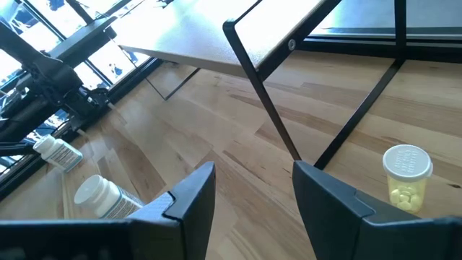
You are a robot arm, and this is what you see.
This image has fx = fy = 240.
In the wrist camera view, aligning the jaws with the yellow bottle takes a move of 10.3 cm right and 2.7 cm down.
